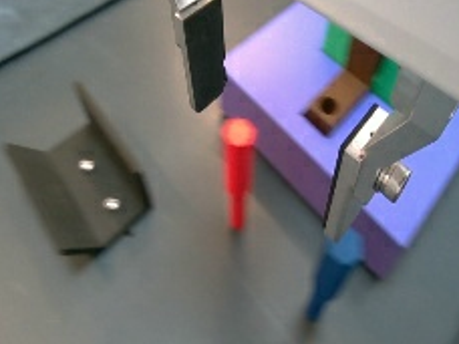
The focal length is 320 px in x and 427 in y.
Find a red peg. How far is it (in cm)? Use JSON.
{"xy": [238, 135], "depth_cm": 23.4}
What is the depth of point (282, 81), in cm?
32.8
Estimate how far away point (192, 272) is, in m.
0.298
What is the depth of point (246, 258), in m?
0.305
